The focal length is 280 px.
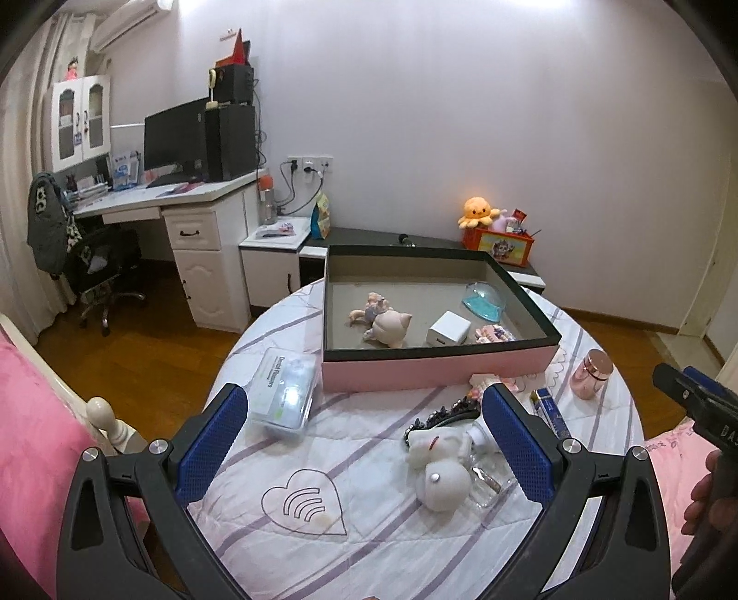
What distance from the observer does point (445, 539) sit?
0.156 m

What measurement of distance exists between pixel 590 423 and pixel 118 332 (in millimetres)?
2008

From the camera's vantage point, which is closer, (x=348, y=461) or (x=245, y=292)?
(x=348, y=461)

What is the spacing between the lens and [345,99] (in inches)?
44.76

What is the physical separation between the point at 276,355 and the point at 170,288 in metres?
1.855

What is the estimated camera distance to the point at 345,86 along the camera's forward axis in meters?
1.097

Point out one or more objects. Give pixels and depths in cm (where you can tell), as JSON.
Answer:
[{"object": "white charger", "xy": [448, 328], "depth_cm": 33.5}, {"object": "dark beaded band", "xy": [438, 413]}, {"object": "white plush toy", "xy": [438, 466], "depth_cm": 17.9}, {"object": "round table", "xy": [369, 545], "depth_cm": 15.4}, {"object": "blue-and-clear dish", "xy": [483, 303]}, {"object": "clear plastic box", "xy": [286, 397]}]

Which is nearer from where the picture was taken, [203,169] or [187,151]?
[203,169]

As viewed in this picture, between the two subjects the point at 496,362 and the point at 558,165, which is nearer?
the point at 496,362

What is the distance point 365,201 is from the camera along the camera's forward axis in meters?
1.434

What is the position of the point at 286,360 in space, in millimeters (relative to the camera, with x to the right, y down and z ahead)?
(-74, 56, 269)

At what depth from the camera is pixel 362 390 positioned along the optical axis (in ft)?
0.928

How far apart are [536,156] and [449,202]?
22.45 inches

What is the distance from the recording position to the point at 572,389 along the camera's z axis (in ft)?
0.915

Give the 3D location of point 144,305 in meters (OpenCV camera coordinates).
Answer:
(-1.418, 0.014, 1.462)

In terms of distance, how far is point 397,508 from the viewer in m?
0.182

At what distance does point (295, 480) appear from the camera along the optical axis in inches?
7.72

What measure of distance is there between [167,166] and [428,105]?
1553 mm
